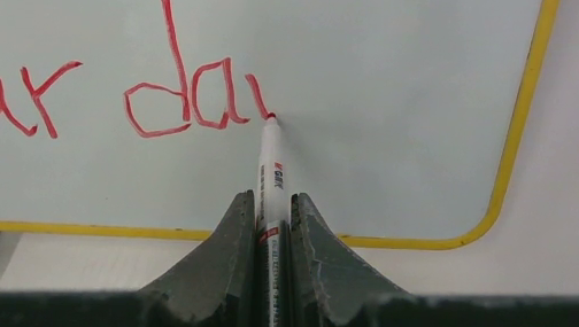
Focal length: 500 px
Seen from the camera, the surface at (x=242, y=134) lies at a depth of 22cm.
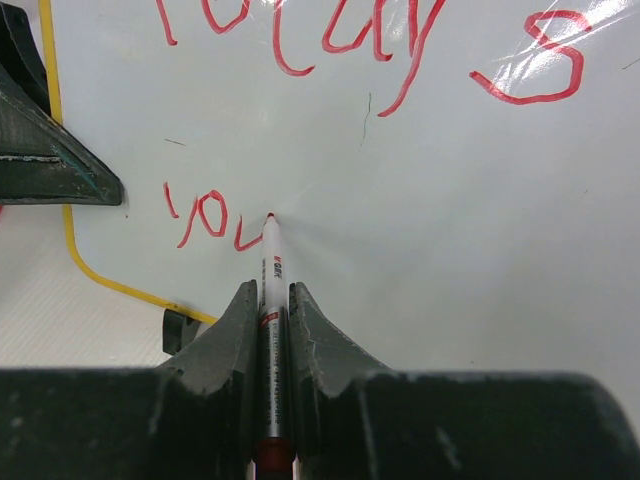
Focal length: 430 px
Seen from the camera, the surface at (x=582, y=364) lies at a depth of 21cm.
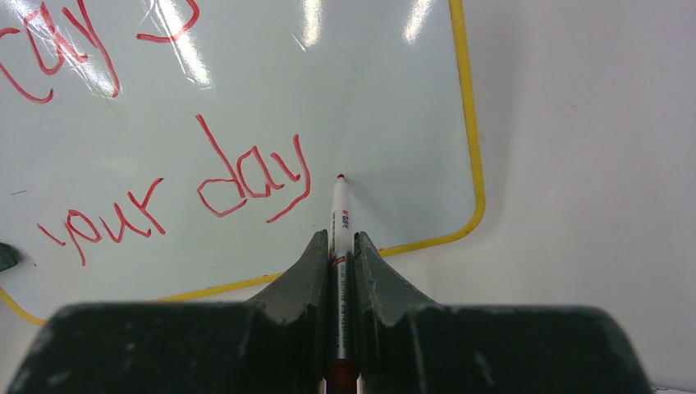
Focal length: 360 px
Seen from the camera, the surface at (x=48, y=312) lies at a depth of 27cm.
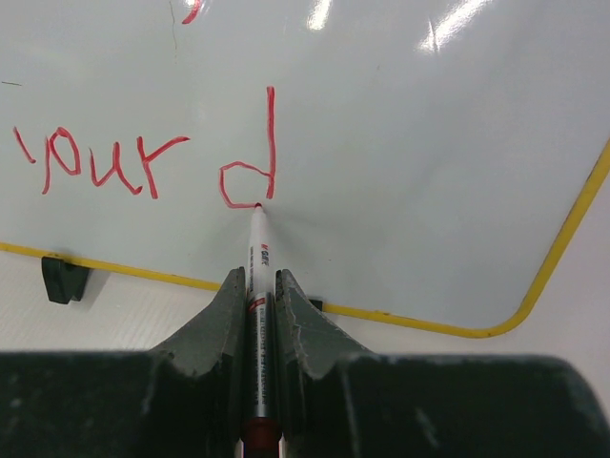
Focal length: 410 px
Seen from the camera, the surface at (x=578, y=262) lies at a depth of 29cm.
